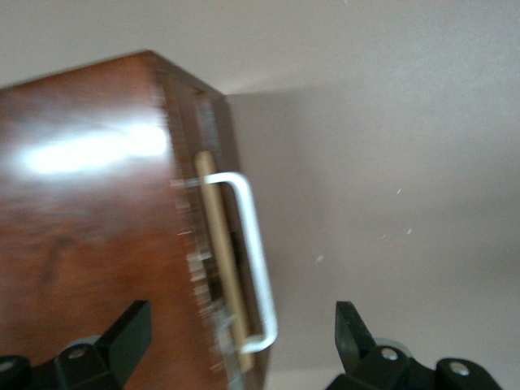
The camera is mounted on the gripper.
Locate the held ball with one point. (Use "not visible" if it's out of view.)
not visible
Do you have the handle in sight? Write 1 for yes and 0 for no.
1
